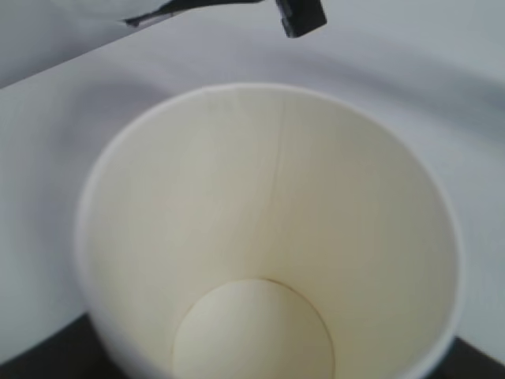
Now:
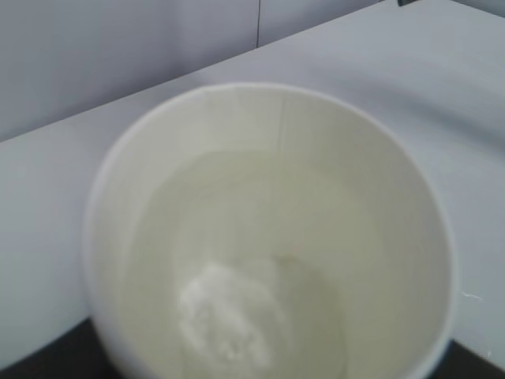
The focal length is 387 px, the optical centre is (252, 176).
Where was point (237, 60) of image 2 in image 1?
[152, 26]
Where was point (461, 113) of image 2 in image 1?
[378, 67]
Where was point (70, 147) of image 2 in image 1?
out of view
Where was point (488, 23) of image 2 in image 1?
out of view
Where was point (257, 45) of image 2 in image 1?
[177, 10]
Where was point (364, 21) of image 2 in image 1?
out of view
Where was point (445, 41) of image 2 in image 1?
out of view
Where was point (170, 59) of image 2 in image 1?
[78, 29]
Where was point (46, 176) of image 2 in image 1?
out of view
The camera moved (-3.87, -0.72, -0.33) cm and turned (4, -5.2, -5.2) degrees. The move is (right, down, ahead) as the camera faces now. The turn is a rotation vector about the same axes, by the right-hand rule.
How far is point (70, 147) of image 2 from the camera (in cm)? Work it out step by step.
Same point in image 1: out of view, so can't triangulate
Estimated depth ≈ 31.7 cm
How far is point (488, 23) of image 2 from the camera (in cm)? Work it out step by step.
Same point in image 1: out of view, so can't triangulate
Estimated depth ≈ 62.4 cm
